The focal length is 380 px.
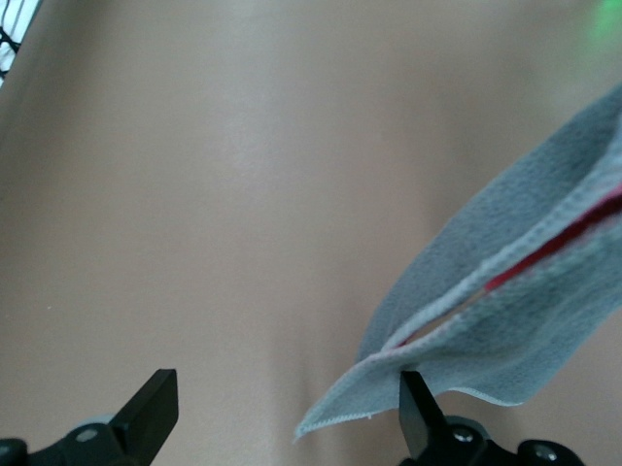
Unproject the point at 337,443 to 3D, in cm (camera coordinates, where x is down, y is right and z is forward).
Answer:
(16.7, 1.9, 30.4)

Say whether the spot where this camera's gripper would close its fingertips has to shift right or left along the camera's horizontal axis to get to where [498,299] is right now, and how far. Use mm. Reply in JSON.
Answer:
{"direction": "right", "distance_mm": 75}

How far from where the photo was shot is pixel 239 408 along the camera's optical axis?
0.319 meters

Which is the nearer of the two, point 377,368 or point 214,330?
point 377,368

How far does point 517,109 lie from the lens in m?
0.490

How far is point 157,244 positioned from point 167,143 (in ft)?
0.468

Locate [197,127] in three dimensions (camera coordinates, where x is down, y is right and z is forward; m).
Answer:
(-0.139, -0.148, 0.477)

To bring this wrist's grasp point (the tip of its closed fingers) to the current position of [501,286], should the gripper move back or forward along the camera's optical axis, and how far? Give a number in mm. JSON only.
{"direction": "back", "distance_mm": 34}

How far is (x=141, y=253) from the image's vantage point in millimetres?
393

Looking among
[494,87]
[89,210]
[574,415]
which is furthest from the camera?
[494,87]

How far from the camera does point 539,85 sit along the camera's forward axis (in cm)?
51.0

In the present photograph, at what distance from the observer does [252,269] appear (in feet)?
1.249

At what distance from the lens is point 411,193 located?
424mm

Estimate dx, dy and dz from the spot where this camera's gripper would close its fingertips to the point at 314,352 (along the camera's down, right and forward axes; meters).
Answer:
(0.042, 0.011, 0.176)

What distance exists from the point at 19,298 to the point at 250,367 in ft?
0.806

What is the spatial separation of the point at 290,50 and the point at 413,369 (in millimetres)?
512

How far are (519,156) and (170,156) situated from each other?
0.421m

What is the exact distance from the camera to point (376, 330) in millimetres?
252

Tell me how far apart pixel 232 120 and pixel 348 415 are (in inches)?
15.43

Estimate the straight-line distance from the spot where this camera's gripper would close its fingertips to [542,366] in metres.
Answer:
0.127

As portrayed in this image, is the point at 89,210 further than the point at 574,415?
Yes

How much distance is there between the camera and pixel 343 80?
20.21 inches

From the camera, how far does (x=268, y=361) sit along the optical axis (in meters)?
0.337

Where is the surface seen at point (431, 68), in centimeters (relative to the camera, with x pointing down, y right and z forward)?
(-23.8, 16.6, 52.8)

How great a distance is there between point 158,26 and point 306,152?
35.8 cm

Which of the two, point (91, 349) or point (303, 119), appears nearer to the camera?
point (91, 349)

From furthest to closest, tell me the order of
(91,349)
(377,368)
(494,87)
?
(494,87) > (91,349) > (377,368)
